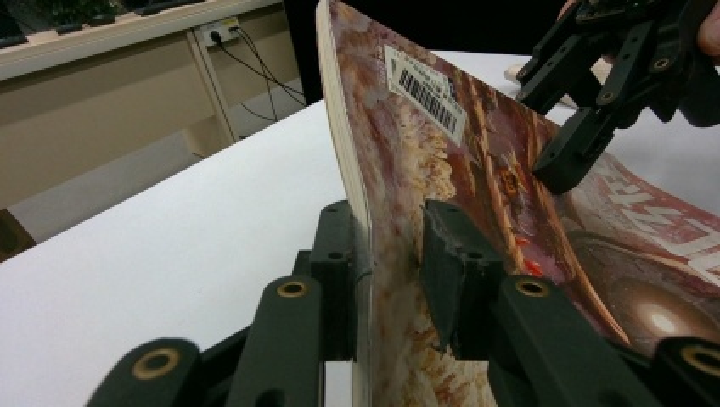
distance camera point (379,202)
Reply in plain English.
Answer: That's 9.4 centimeters.
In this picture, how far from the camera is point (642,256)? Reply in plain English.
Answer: Maybe 20.5 centimeters.
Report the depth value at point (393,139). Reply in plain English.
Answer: The depth is 11.1 centimeters.
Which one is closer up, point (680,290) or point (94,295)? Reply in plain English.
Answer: Looks like point (680,290).
